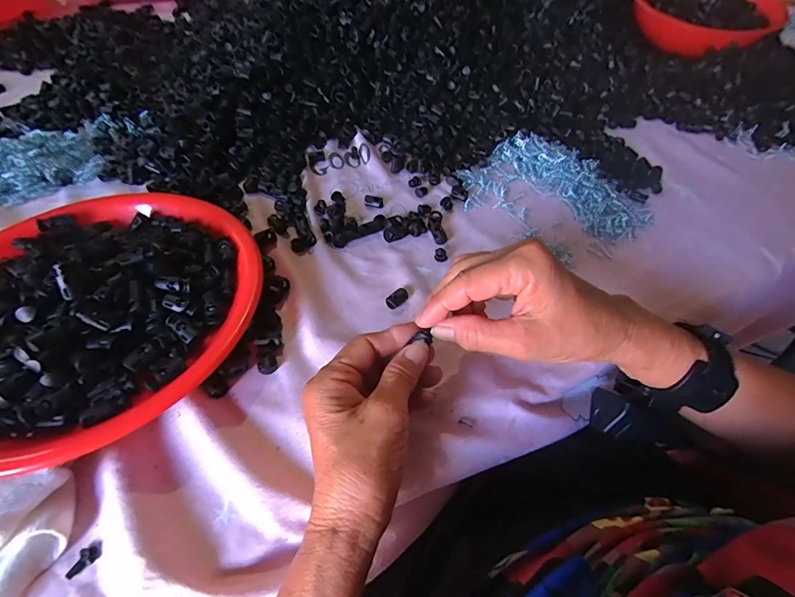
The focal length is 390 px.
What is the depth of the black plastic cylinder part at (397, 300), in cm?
35.2
